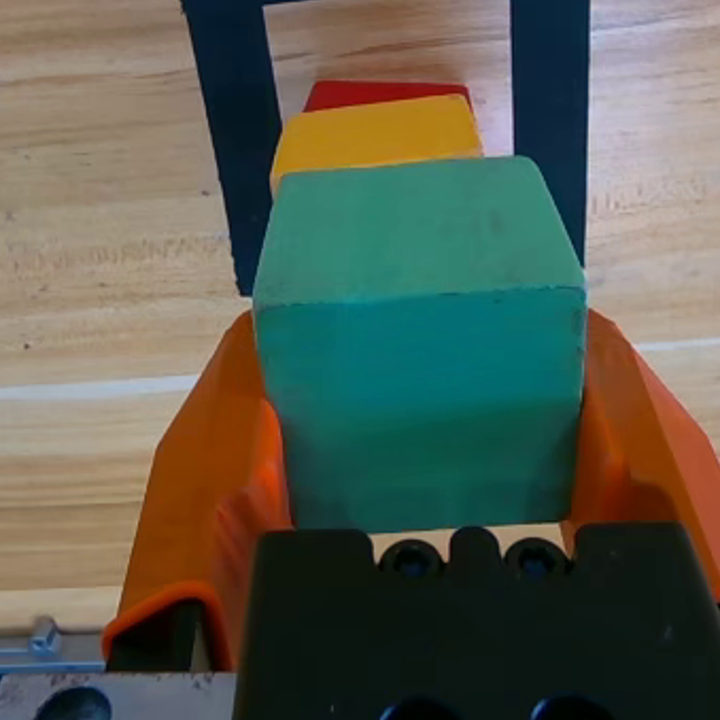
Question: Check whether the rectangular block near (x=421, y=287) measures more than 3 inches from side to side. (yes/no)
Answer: no

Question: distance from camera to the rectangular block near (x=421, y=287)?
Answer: 0.11 meters

